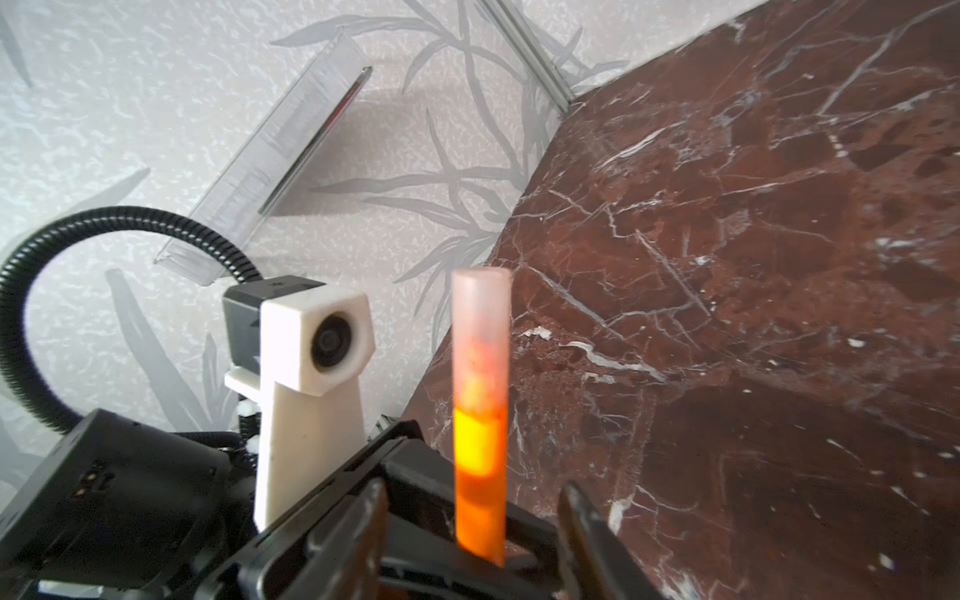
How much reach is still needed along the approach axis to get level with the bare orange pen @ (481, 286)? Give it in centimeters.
1.5 centimeters
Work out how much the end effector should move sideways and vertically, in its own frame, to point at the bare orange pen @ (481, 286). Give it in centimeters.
right: 0.5 centimeters, then up: 5.3 centimeters
